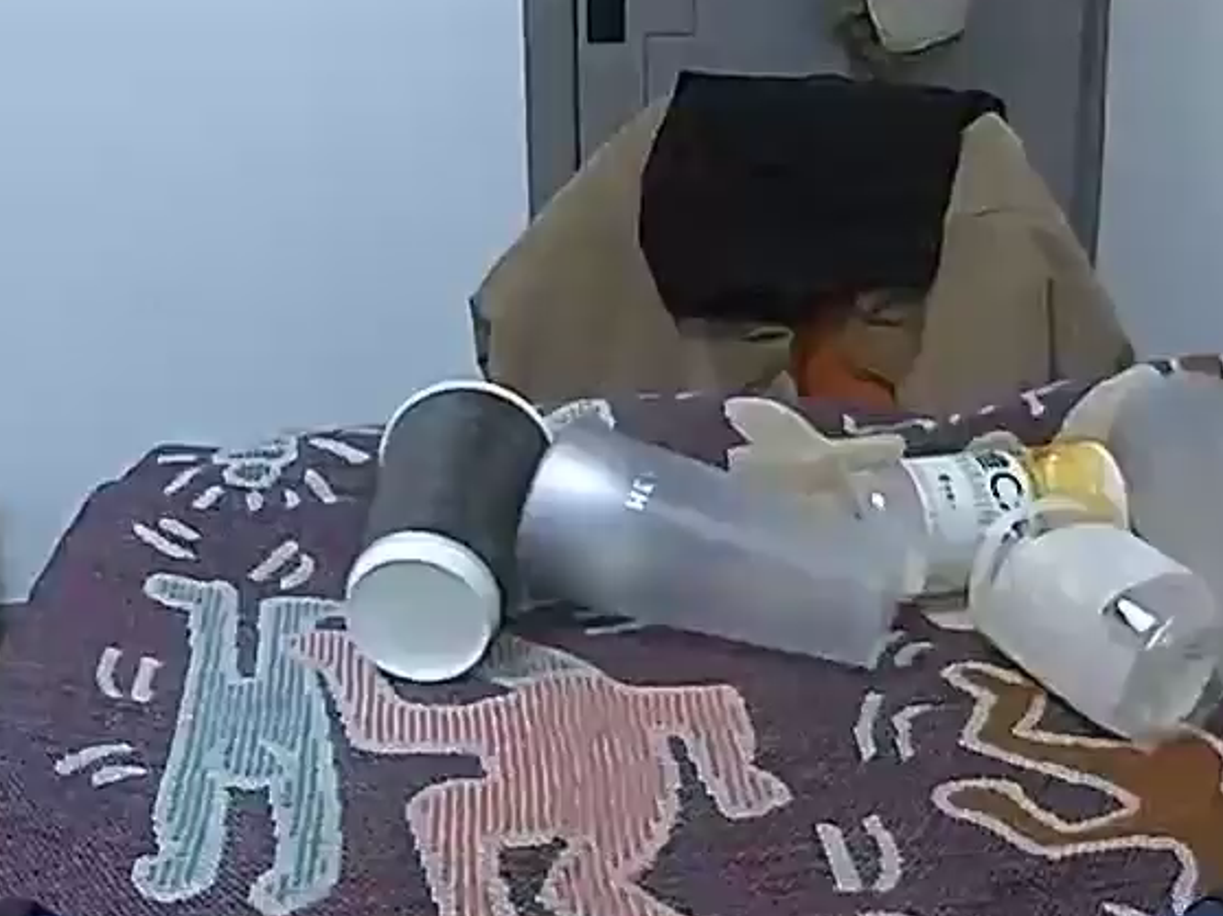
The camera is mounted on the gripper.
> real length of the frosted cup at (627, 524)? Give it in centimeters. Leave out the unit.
15.7
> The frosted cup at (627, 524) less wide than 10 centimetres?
yes
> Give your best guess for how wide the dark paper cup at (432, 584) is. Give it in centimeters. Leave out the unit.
6.3
